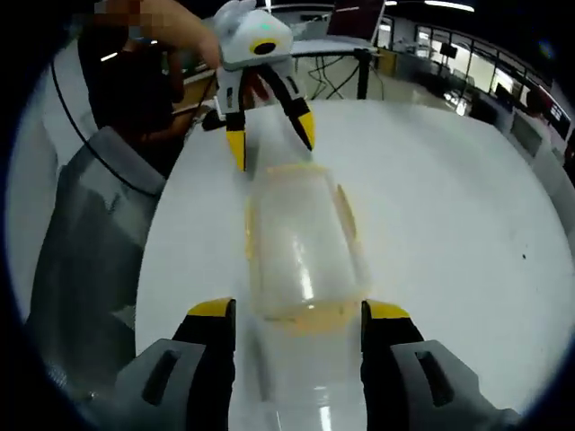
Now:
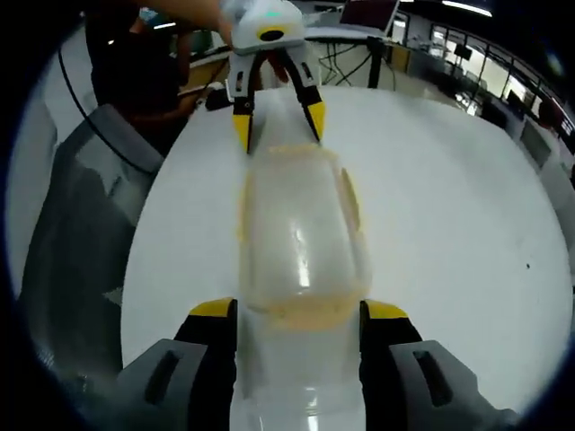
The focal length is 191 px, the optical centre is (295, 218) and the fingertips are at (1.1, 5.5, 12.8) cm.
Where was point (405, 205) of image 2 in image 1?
[398, 212]
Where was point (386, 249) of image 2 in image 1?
[382, 255]
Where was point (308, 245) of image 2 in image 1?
[310, 256]
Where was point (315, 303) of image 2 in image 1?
[319, 308]
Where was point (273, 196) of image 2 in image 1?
[274, 212]
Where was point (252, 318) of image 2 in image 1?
[261, 325]
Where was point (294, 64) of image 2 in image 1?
[280, 78]
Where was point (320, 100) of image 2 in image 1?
[308, 110]
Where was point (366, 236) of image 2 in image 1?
[363, 245]
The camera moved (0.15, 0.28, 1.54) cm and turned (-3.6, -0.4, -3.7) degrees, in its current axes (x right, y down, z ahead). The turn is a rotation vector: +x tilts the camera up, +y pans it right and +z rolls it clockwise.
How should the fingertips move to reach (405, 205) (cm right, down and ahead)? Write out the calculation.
In image 1: (398, 212)
Lens distortion: too large to triangulate
Depth by eye ≈ 18.6 cm
Right of the camera ≈ 12.2 cm
Down from the camera ≈ -1.5 cm
Offset = (right, down, depth) - fingertips = (12.2, -1.5, 18.6) - (1.1, 5.5, 12.8) = (11.1, -7.0, 5.8) cm
Would the fingertips close on that exact spot? no
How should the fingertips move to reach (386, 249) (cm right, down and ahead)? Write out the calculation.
In image 1: (382, 255)
Lens distortion: small
Without the rotation = (382, 255) rotated by (3.6, 0.4, 3.7) degrees = (380, 248)
Disparity in x = 380 - 386 = -6 px, too small to triangulate
Depth by eye ≈ 16.2 cm
Right of the camera ≈ 8.5 cm
Down from the camera ≈ 2.9 cm
Offset = (right, down, depth) - fingertips = (8.5, 2.9, 16.2) - (1.1, 5.5, 12.8) = (7.4, -2.6, 3.4) cm
Would the fingertips close on that exact spot? no
